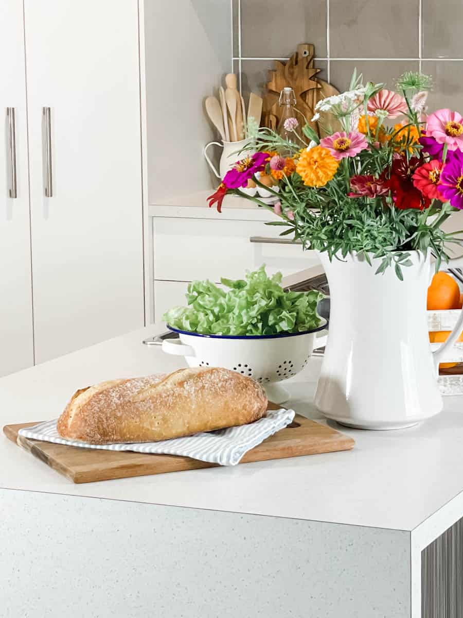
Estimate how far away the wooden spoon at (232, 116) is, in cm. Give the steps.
Opposite edges: (230, 87), (232, 141)
Real span parallel to the image plane ≈ 18.0 cm
Apparent span = sqrt((232 - 230)^2 + (141 - 87)^2) = 54 px
Focal length ≈ 2190 px
Depth = focal length * real span / apparent span = 2190 * 18.0 / 54 = 730.0 cm
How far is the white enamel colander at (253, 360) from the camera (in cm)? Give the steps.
Opposite edges: (162, 342), (323, 330)
Real span parallel to the image plane ≈ 25.0 cm
Apparent span = sqrt((323 - 162)^2 + (342 - 330)^2) = 161 px
Depth = focal length * real span / apparent span = 2190 * 25.0 / 161 = 340.1 cm
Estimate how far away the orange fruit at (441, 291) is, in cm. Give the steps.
Opposite edges: (443, 271), (443, 310)
Real span parallel to the image plane ≈ 6.2 cm
Apparent span = 310 - 271 = 39 px
Depth = focal length * real span / apparent span = 2190 * 6.2 / 39 = 348.2 cm
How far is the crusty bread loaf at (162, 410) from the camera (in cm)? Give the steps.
Opposite edges: (56, 425), (265, 391)
Real span parallel to the image plane ≈ 30.8 cm
Apparent span = sqrt((265 - 56)^2 + (425 - 391)^2) = 212 px
Depth = focal length * real span / apparent span = 2190 * 30.8 / 212 = 318.2 cm
